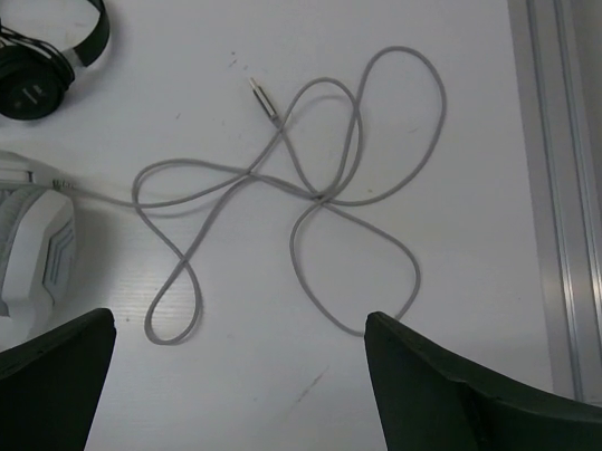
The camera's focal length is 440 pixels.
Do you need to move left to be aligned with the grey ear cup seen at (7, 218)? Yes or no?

yes

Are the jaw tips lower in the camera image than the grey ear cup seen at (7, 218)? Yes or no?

yes

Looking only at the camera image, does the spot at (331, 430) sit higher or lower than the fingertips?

lower

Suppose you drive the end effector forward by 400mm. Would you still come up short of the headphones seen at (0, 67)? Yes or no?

no

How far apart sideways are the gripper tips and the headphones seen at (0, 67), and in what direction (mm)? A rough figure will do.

225mm to the left

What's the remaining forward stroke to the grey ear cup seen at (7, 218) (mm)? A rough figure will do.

approx. 160mm

